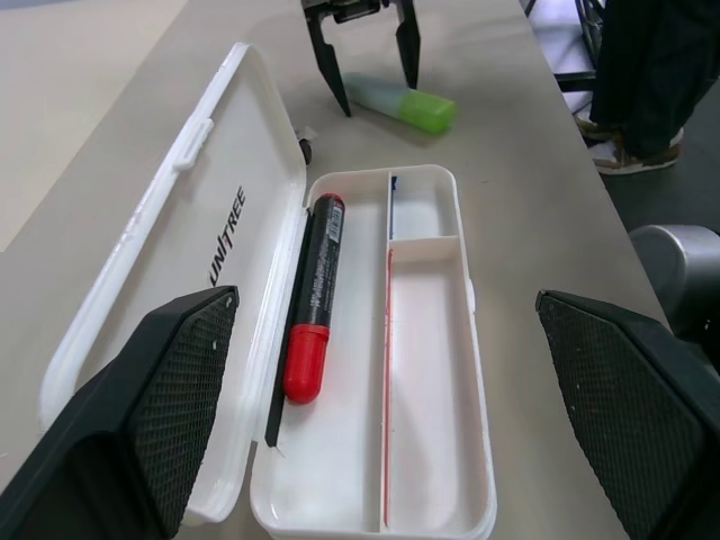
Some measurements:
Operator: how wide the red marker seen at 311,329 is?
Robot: Probably around 0.6 in.
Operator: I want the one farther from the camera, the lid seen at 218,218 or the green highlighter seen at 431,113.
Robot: I think the green highlighter.
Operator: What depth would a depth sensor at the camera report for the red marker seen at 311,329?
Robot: Maybe 7.5 in.
